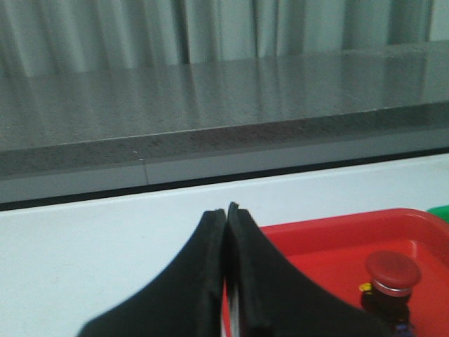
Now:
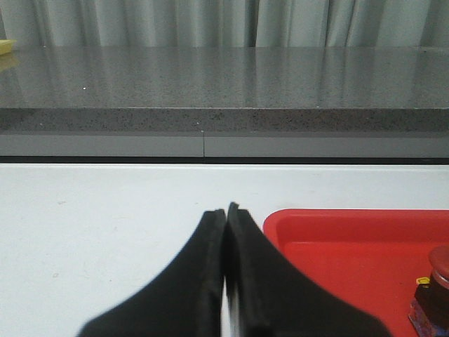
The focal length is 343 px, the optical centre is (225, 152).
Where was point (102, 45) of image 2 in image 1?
[27, 76]
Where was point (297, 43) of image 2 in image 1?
[230, 56]
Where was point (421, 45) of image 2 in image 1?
[342, 48]
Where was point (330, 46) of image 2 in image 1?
[261, 57]
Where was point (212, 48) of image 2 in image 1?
[146, 68]
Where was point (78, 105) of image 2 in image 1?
[0, 149]
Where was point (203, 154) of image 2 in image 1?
[143, 182]
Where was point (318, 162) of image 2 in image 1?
[260, 175]
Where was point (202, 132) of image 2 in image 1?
[140, 160]
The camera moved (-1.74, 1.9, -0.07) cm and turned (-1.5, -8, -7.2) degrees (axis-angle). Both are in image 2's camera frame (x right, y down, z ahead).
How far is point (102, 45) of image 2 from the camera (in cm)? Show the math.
In image 1: (27, 76)
Lens distortion: small
Corrected for the turn = (27, 76) rotated by (1.5, 8, 7.2) degrees = (96, 52)
Parallax in y = 52 − 45 = 7 px, too small to triangulate
Estimated depth ≈ 111.1 cm
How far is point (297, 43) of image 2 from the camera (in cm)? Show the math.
In image 1: (230, 56)
Lens distortion: small
Corrected for the turn = (230, 56) rotated by (1.5, 8, 7.2) degrees = (291, 49)
Parallax in x = 291 − 297 = -6 px, too small to triangulate
Estimated depth ≈ 108.1 cm
